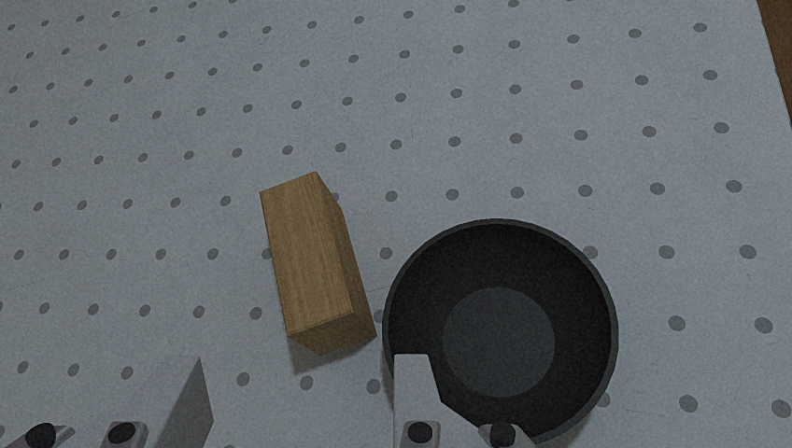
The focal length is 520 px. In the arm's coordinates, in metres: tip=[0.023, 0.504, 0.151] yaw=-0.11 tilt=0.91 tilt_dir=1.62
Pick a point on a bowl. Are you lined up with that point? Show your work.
Bowl: at (506, 325)
Going straight down, the gripper lands at: (414, 432)
Gap right in the image ≈ 0.049 m
Gap up in the image ≈ 0.051 m
Image right, in the arm's axes = (cos(yaw), sin(yaw)) = (cos(-0.11), sin(-0.11)) = (0.994, -0.110)
Image up, in the arm's axes = (-sin(yaw), cos(yaw)) = (0.110, 0.994)
Move = gap right × image right + gap up × image up = 0.049 × (0.994, -0.110) + 0.051 × (0.110, 0.994) = (0.054, 0.045) m
New position = tip + move = (0.023, 0.504) + (0.054, 0.045) = (0.077, 0.549) m
Distance to move = √(0.054² + 0.045²) = 0.070 m
Lined up (within 0.02 m)? 0.070 ≥ 0.02, so no
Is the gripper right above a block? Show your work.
Block: at (315, 266)
Going straight down, the gripper lands at: (414, 432)
Gap right in the image ≈ -0.039 m
Gap up in the image ≈ 0.073 m
Image right, in the arm's axes = (cos(yaw), sin(yaw)) = (cos(-0.11), sin(-0.11)) = (0.994, -0.110)
Image up, in the arm's axes = (-sin(yaw), cos(yaw)) = (0.110, 0.994)
Move = gap right × image right + gap up × image up = -0.039 × (0.994, -0.110) + 0.073 × (0.110, 0.994) = (-0.031, 0.077) m
New position = tip + move = (0.023, 0.504) + (-0.031, 0.077) = (-0.008, 0.581) m
Distance to move = √((-0.031)² + 0.077²) = 0.083 m
Lined up (within 0.02 m)? 0.083 ≥ 0.02, so no
